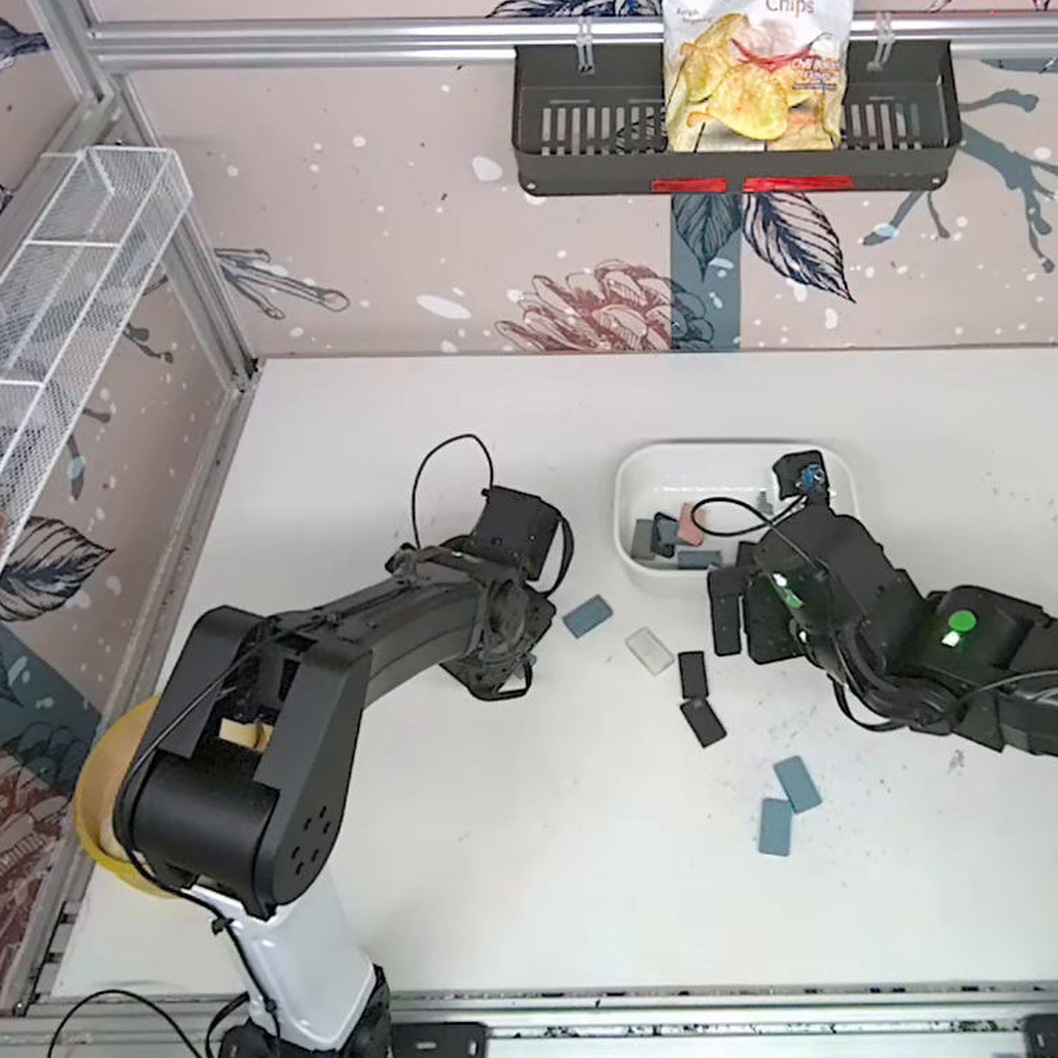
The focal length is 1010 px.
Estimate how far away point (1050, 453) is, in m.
1.136
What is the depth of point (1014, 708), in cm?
53.2
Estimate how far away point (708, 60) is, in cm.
87.6
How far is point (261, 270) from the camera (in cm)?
119.0
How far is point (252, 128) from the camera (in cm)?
105.3
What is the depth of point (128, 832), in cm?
48.8
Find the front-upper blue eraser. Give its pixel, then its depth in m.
(798, 784), 0.893 m
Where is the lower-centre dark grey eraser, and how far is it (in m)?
(702, 722), 0.926 m
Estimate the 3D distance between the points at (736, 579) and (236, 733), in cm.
34.0
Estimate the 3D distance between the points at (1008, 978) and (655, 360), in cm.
75.5
